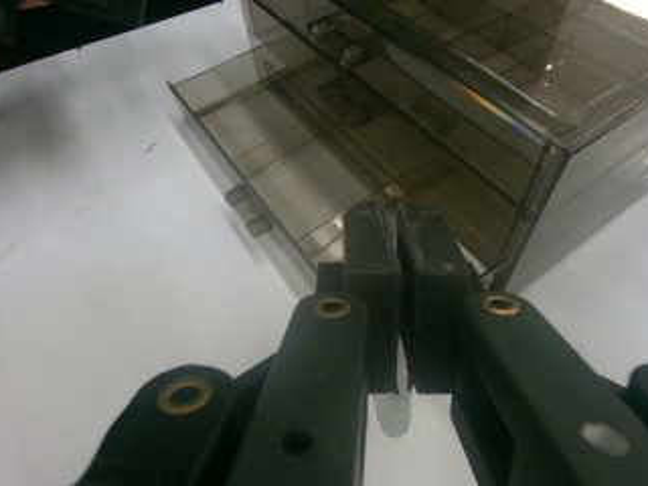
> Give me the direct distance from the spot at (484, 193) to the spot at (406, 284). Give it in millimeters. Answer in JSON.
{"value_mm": 98}
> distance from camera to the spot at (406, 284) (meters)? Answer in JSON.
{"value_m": 0.085}
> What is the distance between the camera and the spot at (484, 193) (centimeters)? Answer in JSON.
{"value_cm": 16.7}
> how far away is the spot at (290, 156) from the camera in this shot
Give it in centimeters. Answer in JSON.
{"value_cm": 27.8}
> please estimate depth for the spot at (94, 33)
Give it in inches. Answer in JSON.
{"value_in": 15.7}
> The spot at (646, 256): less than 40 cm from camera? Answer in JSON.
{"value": true}
